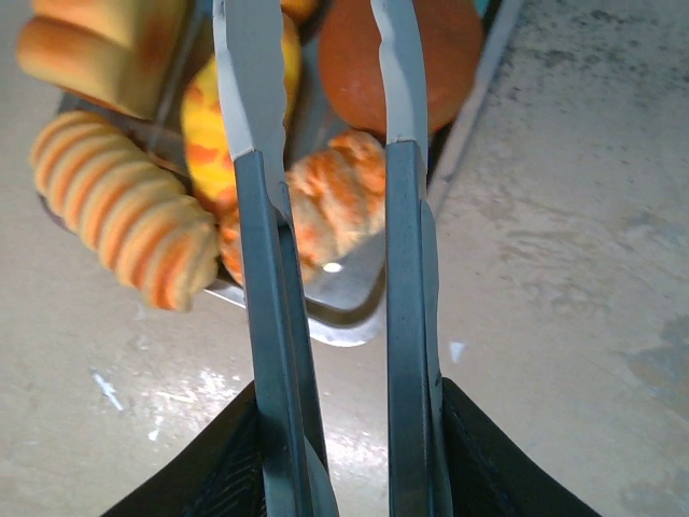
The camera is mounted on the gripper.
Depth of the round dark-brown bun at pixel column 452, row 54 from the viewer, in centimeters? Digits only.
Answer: 21.7
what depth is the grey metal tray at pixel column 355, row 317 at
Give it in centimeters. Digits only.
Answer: 27.0
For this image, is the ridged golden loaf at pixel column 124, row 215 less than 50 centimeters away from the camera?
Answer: yep
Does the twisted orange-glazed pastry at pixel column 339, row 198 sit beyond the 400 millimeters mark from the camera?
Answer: nope
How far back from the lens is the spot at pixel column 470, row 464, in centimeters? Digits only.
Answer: 6.4
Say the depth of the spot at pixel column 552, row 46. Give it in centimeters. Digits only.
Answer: 25.5
